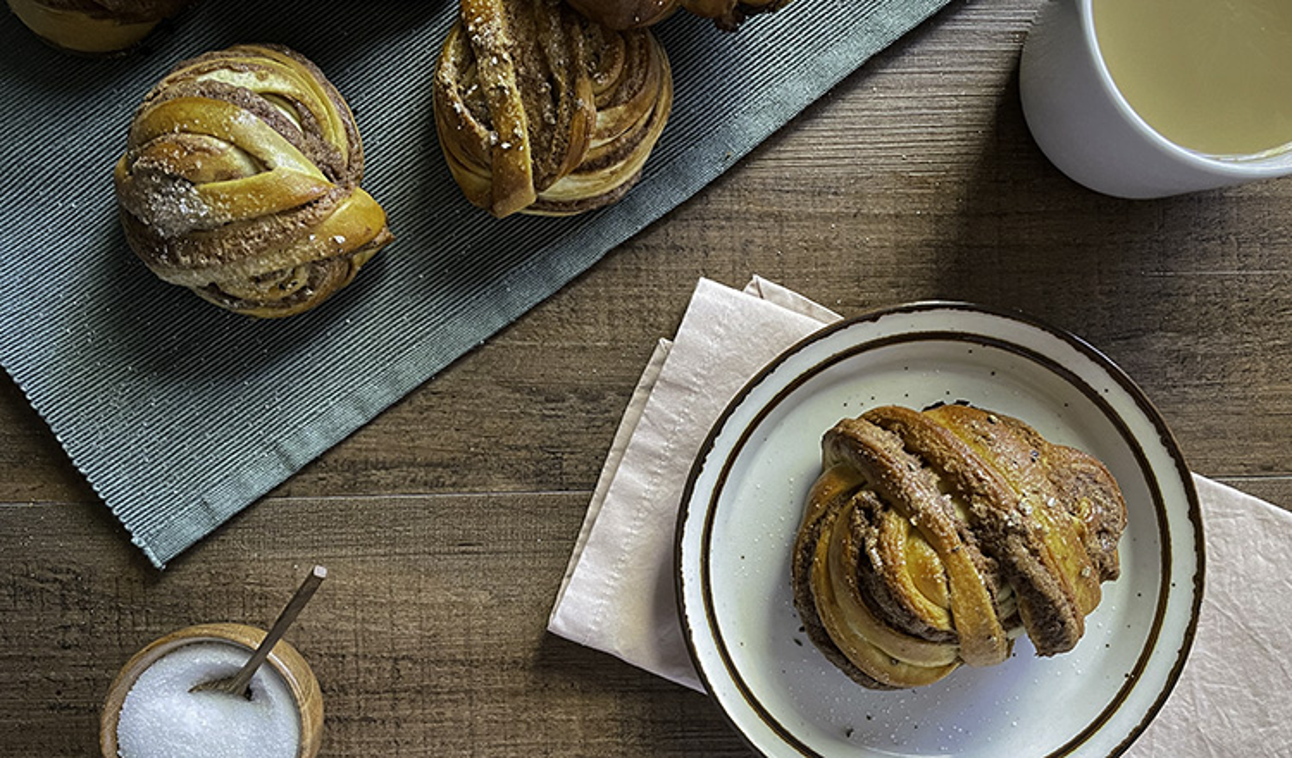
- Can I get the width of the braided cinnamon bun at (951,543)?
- Best guess: 77mm.
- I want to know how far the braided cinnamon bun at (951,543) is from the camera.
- That's 510mm.
